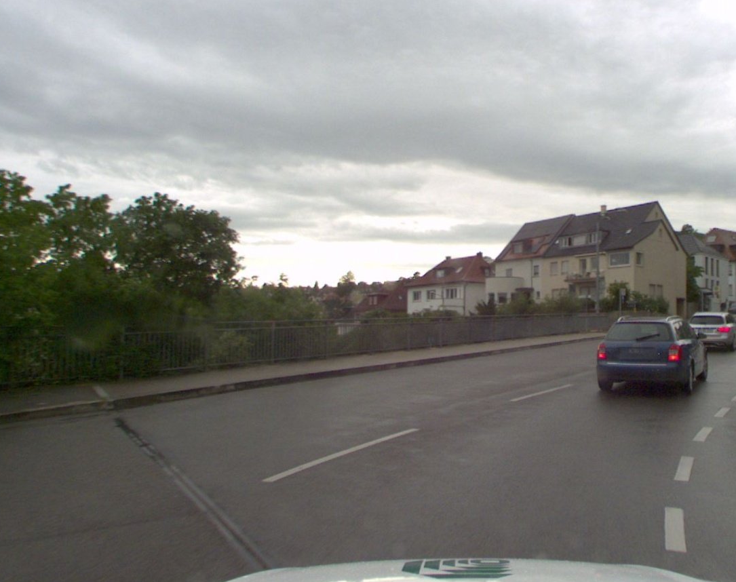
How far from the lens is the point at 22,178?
22107mm

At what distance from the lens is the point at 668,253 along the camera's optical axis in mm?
61335

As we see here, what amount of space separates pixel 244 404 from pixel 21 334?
15.9 feet

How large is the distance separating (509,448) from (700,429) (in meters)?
2.84

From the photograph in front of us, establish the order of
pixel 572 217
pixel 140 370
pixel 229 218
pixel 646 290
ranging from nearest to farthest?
1. pixel 140 370
2. pixel 229 218
3. pixel 646 290
4. pixel 572 217

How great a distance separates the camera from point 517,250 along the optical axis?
251 ft

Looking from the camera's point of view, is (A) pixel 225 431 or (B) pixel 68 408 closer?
(A) pixel 225 431

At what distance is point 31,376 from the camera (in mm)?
15805

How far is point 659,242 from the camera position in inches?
2393

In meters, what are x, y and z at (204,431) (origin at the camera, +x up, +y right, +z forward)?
(-1.82, -2.07, 8.86)

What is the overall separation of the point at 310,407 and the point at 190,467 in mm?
4316

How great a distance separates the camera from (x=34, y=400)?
1149cm

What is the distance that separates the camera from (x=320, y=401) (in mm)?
11583

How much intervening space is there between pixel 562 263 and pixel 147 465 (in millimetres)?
66790

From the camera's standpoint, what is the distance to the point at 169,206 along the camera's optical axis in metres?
39.4

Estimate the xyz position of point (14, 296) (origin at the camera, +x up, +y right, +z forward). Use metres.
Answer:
(-0.11, -6.44, 13.13)

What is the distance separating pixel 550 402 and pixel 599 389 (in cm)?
216

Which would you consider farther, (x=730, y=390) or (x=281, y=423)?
(x=730, y=390)

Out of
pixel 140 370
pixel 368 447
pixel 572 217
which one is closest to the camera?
pixel 368 447

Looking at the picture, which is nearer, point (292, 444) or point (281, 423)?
point (292, 444)

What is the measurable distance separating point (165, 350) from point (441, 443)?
407 inches

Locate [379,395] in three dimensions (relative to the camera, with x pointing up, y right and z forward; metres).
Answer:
(-1.90, 0.27, 12.10)

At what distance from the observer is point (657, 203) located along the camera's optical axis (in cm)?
6446
